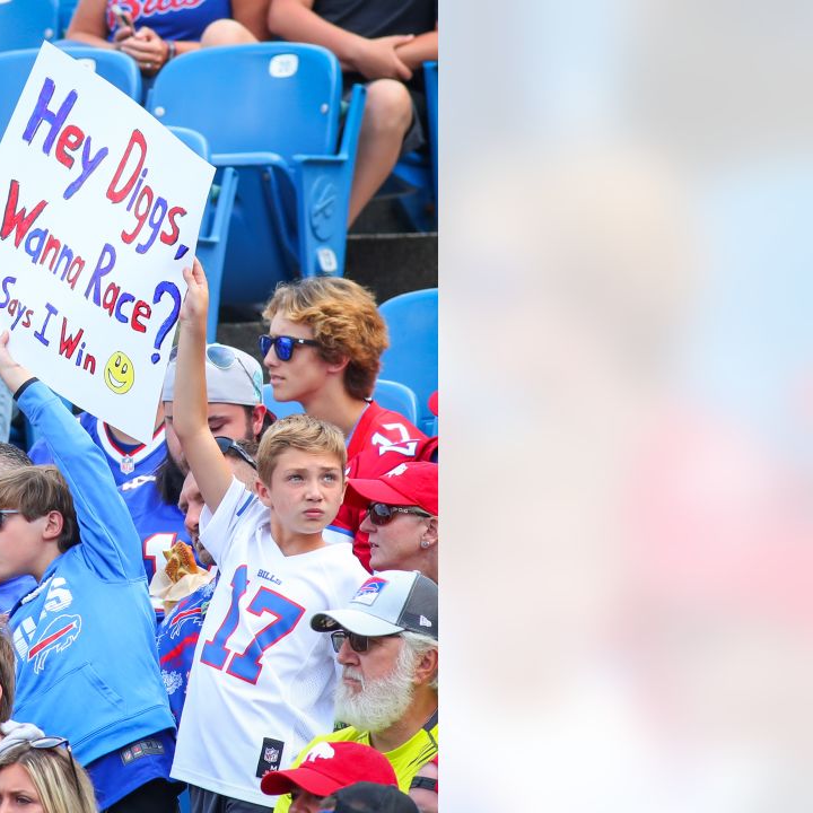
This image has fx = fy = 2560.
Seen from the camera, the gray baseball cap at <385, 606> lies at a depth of 4.4 meters.
